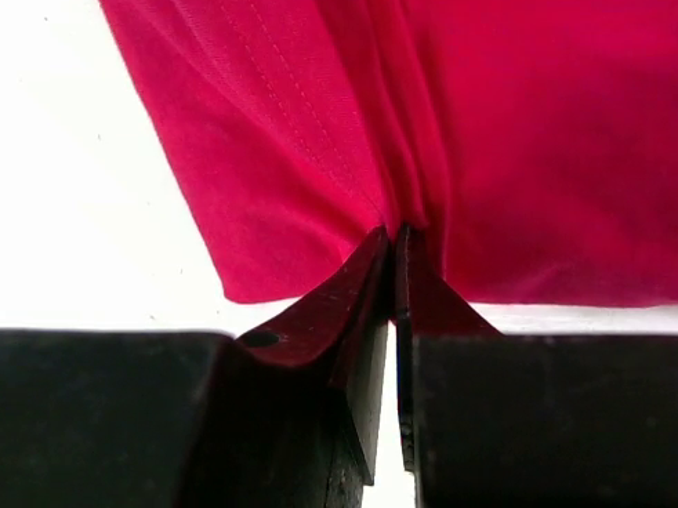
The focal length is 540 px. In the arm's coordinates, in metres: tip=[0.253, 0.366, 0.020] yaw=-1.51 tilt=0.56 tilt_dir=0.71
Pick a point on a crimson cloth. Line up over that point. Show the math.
Crimson cloth: at (561, 60)
Where the gripper would land: (395, 242)
Error right in the image ≈ 0.039 m
Error up in the image ≈ 0.053 m
Image right, in the arm's axes = (cos(yaw), sin(yaw)) = (cos(-1.51), sin(-1.51)) = (0.061, -0.998)
Image up, in the arm's axes = (-sin(yaw), cos(yaw)) = (0.998, 0.061)
Move = error right × image right + error up × image up = 0.039 × (0.061, -0.998) + 0.053 × (0.998, 0.061) = (0.055, -0.036) m
New position = tip + move = (0.253, 0.366) + (0.055, -0.036) = (0.308, 0.330) m
Length of the move = √(0.055² + (-0.036)²) = 0.066 m
Already lined up (within 0.02 m)? 0.066 ≥ 0.02, so no
